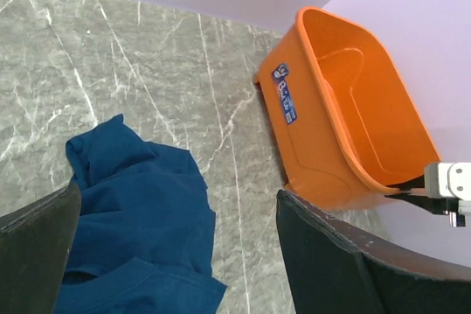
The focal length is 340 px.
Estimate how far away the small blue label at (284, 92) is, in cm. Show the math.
True size ≈ 11.6 cm
Endpoints: (279, 65), (290, 124)
Size in the image = √((290 − 279)² + (124 − 65)²) = 60 px
Distance = focal length × true size ÷ size in the image = 340 × 11.6 ÷ 60 = 65.7 cm
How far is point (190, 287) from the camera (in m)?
0.378
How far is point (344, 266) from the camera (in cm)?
8.2
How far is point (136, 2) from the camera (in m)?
0.640
